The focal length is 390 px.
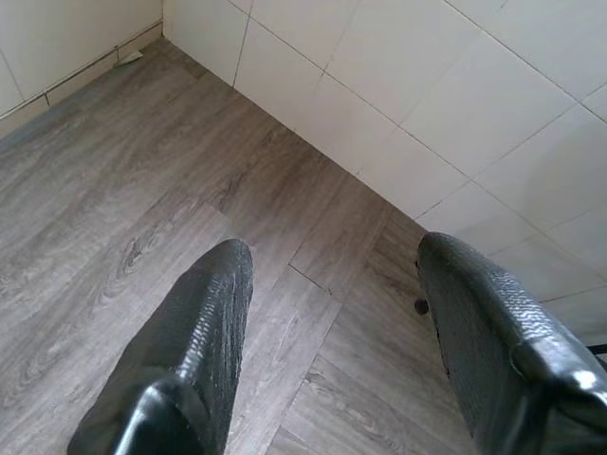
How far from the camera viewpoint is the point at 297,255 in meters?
0.857

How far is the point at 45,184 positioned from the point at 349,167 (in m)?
0.670

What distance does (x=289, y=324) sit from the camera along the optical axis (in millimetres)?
787

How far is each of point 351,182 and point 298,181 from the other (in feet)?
0.493

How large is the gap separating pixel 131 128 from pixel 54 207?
233 millimetres

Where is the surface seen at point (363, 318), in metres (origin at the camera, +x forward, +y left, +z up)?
(0.856, -0.132, -0.215)

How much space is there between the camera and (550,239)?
85.5 centimetres

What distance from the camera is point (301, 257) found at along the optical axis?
859 mm

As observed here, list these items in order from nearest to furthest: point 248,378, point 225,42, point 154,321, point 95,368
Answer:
1. point 154,321
2. point 95,368
3. point 248,378
4. point 225,42

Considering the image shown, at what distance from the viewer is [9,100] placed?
708 mm

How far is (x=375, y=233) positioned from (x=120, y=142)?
2.021ft

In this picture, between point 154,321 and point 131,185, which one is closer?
point 154,321

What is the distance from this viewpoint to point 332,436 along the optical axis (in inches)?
28.47

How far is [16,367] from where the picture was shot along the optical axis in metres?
0.595

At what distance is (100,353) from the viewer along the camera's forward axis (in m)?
0.640

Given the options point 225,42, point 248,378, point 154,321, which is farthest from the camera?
point 225,42

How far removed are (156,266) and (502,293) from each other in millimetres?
728

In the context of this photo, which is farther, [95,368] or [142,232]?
[142,232]

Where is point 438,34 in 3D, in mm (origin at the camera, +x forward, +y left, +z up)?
(650, -227, 317)

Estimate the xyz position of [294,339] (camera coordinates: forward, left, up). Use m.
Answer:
(0.777, 0.020, -0.239)

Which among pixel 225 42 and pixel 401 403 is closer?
pixel 401 403

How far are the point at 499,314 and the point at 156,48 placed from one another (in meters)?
1.077

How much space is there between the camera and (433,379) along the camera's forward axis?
2.813ft
